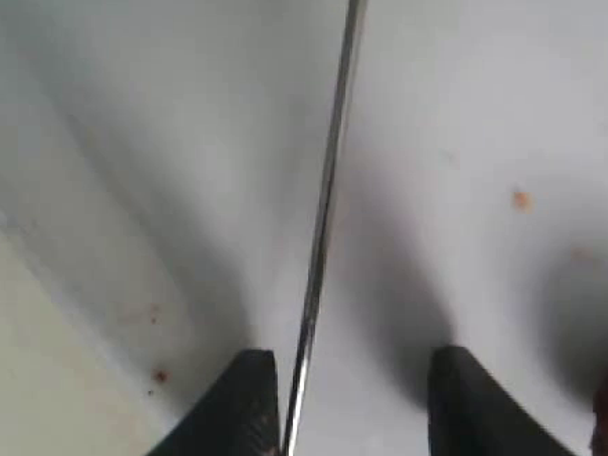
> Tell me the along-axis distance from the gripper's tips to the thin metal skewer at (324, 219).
0.006 m
